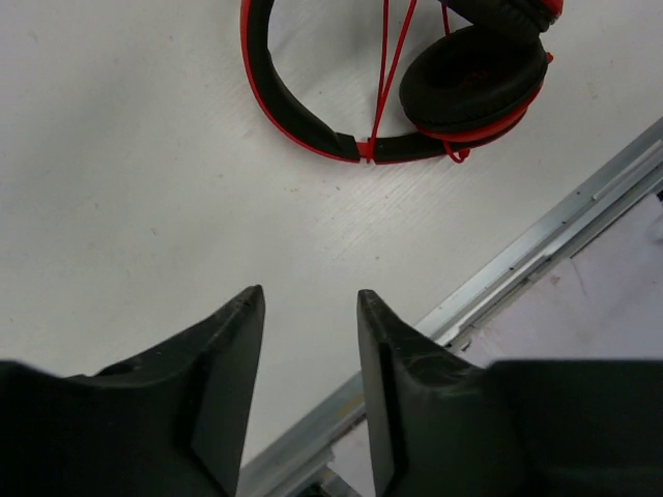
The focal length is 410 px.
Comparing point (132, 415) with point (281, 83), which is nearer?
point (132, 415)

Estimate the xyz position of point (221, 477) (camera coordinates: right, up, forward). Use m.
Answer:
(-0.023, -0.050, 0.089)

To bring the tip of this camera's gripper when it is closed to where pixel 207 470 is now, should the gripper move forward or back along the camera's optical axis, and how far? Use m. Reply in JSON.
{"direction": "back", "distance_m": 0.070}

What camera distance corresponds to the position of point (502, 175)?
330 mm

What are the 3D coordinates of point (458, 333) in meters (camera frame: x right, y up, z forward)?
(0.119, -0.072, 0.358)

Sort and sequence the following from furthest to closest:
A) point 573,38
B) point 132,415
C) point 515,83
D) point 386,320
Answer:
1. point 573,38
2. point 515,83
3. point 386,320
4. point 132,415

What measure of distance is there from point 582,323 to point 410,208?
0.197 m

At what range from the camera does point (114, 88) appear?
0.286 metres

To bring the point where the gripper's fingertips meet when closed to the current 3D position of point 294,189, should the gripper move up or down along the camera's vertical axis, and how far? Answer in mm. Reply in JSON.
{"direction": "up", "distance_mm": 65}

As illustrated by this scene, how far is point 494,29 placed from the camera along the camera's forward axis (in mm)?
222

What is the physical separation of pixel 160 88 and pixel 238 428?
0.263 metres

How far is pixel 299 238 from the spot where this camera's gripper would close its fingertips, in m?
0.177

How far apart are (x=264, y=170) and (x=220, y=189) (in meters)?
0.037

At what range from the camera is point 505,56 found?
238 mm

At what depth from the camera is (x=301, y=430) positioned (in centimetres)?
36.2

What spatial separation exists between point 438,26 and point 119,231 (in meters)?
0.285

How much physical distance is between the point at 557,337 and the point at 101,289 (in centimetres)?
39.4

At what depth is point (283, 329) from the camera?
33.9cm

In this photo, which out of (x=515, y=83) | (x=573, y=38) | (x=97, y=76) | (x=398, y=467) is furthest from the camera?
(x=573, y=38)

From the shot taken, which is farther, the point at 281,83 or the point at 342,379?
the point at 342,379

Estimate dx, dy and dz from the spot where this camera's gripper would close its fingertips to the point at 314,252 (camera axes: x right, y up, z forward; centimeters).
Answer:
(-0.2, 1.7, 17.8)

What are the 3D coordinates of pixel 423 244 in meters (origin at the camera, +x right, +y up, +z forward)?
(0.082, 0.006, 0.336)

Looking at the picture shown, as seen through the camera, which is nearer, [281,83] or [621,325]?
[281,83]

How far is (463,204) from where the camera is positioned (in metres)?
0.332

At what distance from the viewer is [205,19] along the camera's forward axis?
0.282 m

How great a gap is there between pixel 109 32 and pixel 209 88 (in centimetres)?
7.5

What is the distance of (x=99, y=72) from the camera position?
0.283 meters
